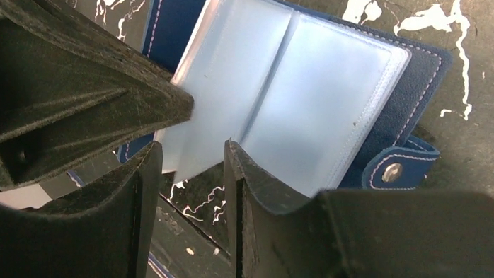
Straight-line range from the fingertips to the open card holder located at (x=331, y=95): 2.7 inches.
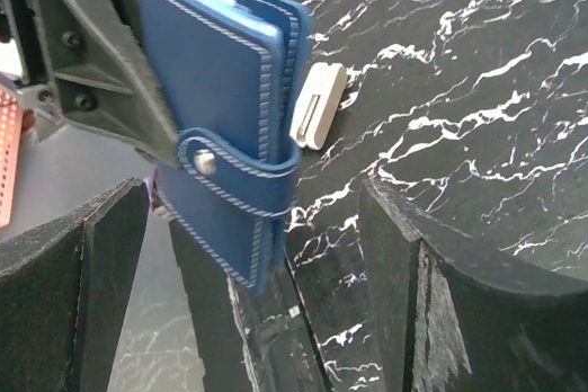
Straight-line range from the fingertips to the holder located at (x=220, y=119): 1.0 inches.
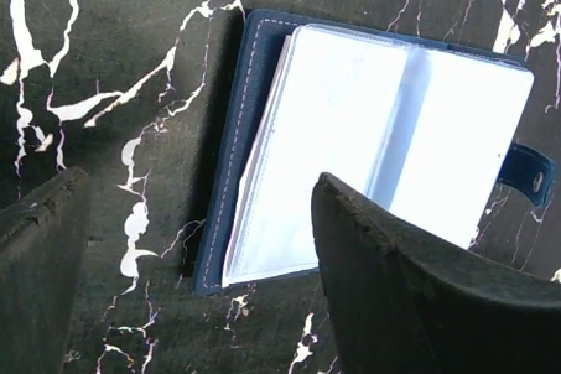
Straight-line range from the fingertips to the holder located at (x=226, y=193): 1.4 inches.
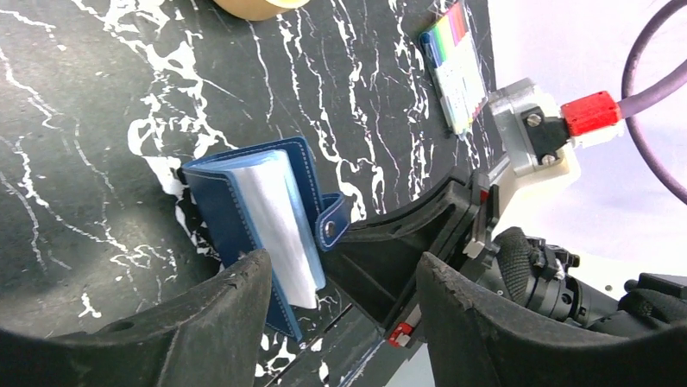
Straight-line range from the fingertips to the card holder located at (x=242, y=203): 2.8 inches.
